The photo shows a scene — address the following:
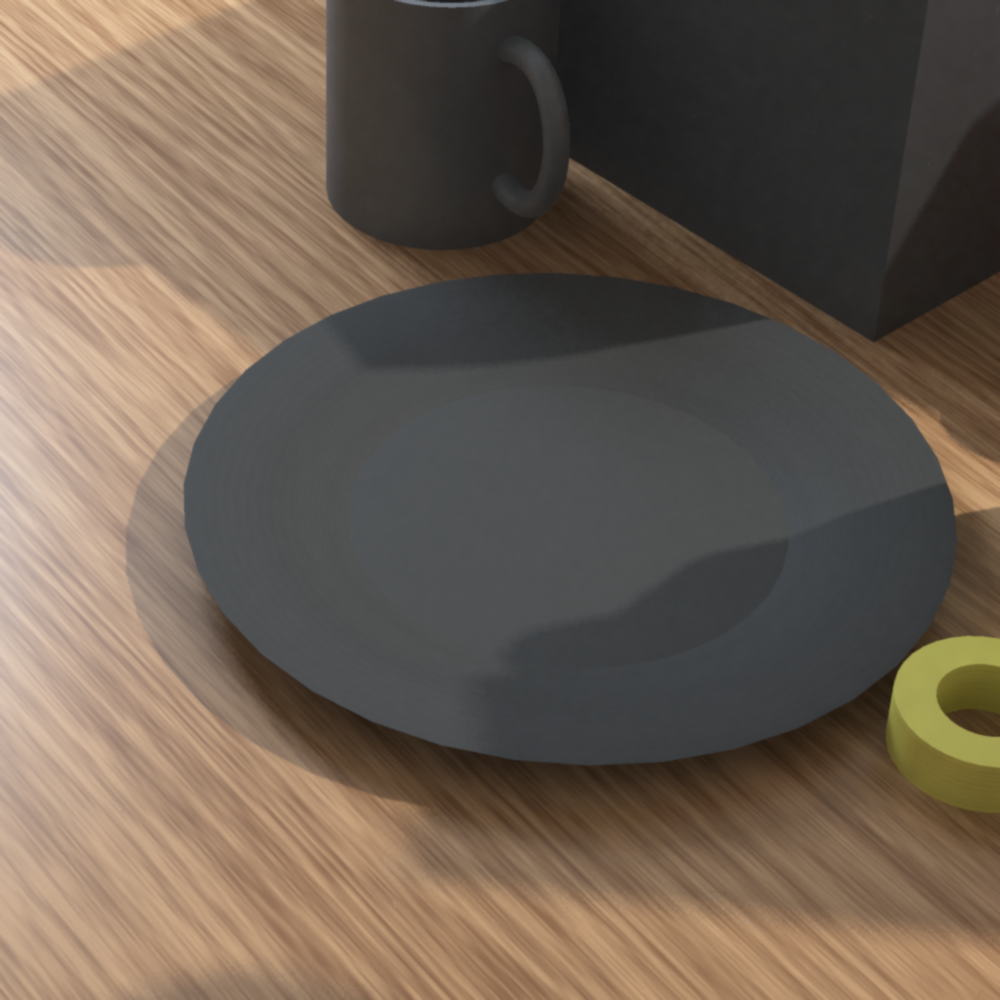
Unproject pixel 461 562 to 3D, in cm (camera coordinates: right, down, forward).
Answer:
(-1.3, 2.0, 86.8)

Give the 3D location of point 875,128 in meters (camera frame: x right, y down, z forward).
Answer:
(0.131, -0.130, 0.934)

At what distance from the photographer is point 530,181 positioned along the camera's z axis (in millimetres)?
1016

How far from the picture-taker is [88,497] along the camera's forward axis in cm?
89.2

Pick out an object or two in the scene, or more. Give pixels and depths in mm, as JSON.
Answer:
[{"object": "plate", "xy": [570, 518], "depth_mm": 888}]

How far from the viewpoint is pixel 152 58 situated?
1.116 metres

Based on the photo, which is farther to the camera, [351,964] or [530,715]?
[530,715]

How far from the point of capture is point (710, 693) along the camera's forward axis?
81.4 cm

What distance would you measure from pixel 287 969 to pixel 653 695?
0.148 m

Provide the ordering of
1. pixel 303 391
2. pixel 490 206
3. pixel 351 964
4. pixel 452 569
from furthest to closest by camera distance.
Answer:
1. pixel 490 206
2. pixel 303 391
3. pixel 452 569
4. pixel 351 964

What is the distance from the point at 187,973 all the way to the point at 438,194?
1.198ft

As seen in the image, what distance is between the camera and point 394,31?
95.9 centimetres

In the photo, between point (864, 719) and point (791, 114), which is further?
point (791, 114)

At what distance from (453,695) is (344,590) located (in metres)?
0.062

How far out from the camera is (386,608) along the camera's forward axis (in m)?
0.847

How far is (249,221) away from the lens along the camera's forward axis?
102.4 cm

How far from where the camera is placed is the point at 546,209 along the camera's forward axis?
3.223 feet

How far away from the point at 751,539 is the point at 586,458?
6.7 centimetres
